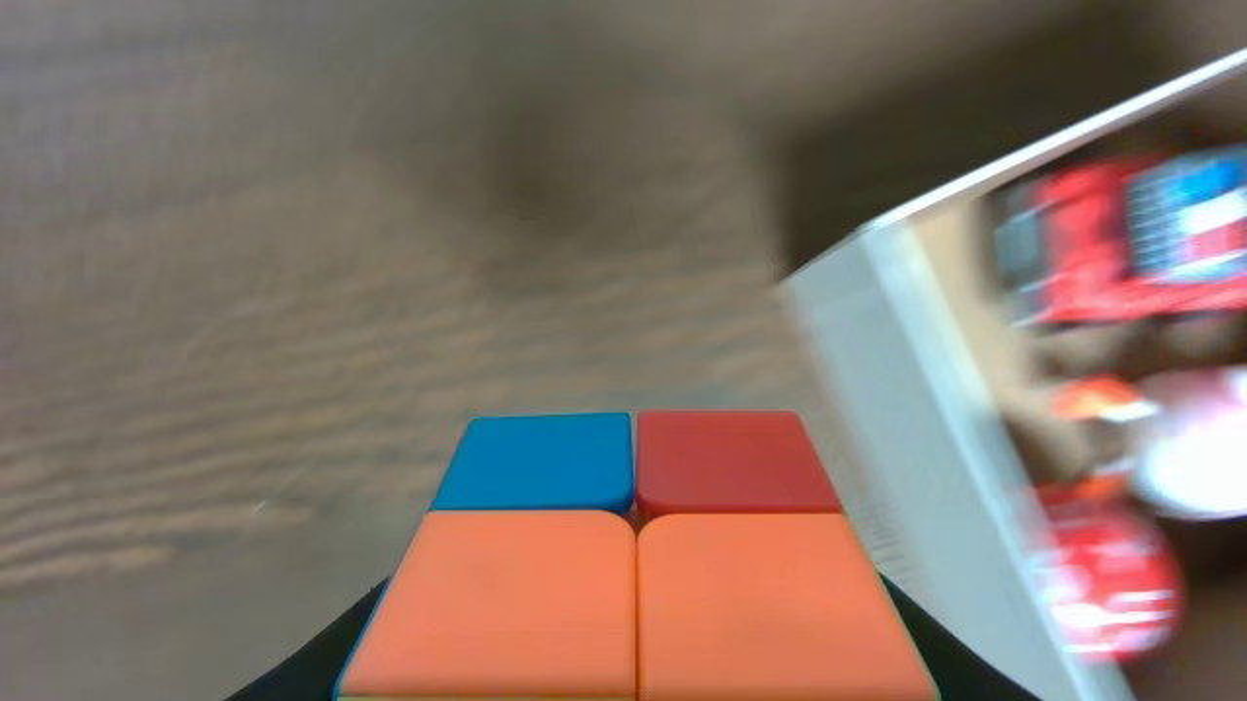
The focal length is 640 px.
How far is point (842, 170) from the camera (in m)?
0.28
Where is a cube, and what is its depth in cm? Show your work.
Pixel: (503, 620)
Opposite edges: (378, 605), (634, 605)
Span in the image = 634 - 378 = 256 px
True span ≈ 2.5 cm
Distance from the camera = focal length · true span / span in the image = 640 · 2.5 / 256 = 6.2 cm
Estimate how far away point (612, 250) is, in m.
0.27
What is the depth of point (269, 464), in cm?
26.6
